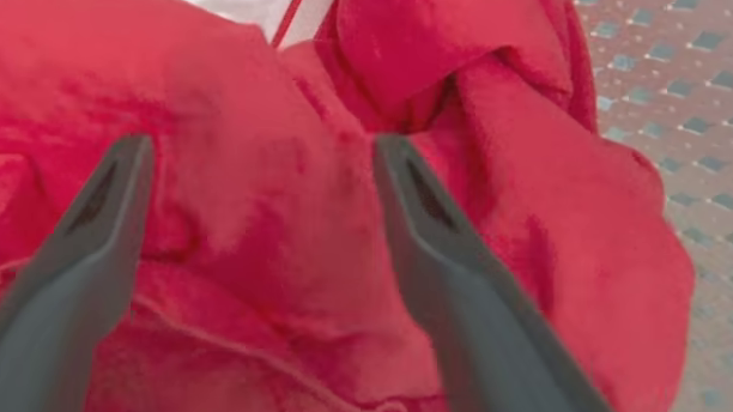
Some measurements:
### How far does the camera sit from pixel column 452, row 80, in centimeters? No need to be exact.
roughly 16 cm

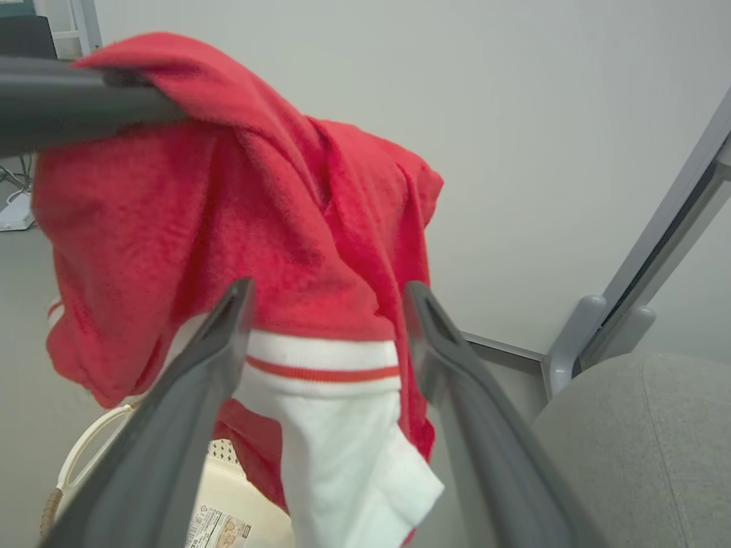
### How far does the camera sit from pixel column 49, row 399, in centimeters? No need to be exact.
roughly 59 cm

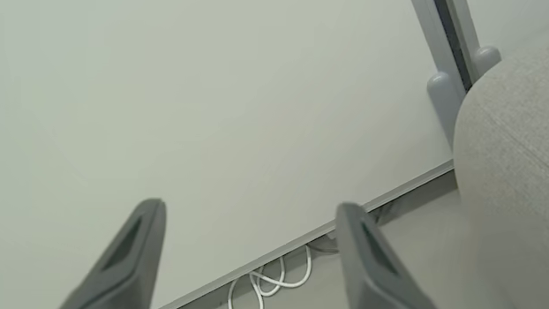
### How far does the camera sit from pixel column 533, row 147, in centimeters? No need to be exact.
roughly 33 cm

